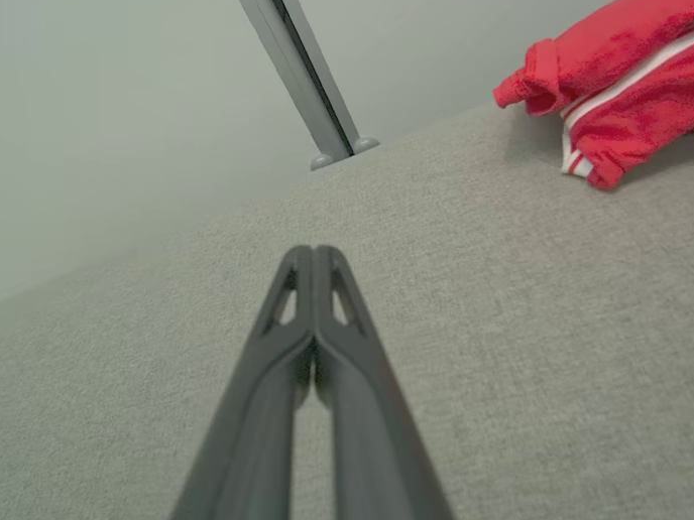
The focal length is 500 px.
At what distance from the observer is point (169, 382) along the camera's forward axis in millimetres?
281

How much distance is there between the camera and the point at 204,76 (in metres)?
0.653

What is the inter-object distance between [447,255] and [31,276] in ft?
2.977

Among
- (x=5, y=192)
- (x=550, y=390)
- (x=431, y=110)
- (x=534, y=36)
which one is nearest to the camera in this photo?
(x=550, y=390)

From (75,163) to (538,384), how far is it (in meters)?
0.767

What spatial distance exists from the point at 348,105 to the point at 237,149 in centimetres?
18.0

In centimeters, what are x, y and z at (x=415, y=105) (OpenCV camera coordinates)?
(9.5, -21.7, 68.1)

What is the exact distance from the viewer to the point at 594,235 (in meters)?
0.240

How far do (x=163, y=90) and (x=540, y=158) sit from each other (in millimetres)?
551

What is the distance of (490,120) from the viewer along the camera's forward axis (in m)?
0.376

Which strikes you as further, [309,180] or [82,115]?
[82,115]

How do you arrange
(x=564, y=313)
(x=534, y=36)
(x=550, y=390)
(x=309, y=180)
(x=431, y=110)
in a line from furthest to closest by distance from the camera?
(x=431, y=110), (x=534, y=36), (x=309, y=180), (x=564, y=313), (x=550, y=390)

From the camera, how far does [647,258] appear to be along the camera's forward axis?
0.220 meters

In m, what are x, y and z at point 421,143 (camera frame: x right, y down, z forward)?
(0.059, -0.095, 0.394)

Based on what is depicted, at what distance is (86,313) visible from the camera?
39.4cm

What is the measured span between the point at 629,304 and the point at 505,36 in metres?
0.520

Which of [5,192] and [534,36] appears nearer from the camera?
[534,36]

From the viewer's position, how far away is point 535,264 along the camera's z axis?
24.0 cm

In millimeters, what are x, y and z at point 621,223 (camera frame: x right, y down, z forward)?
(130, -18, 239)

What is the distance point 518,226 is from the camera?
0.867ft

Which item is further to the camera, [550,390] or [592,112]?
[592,112]

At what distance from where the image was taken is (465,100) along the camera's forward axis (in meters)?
0.674

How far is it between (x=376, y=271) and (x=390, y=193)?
8.2 cm
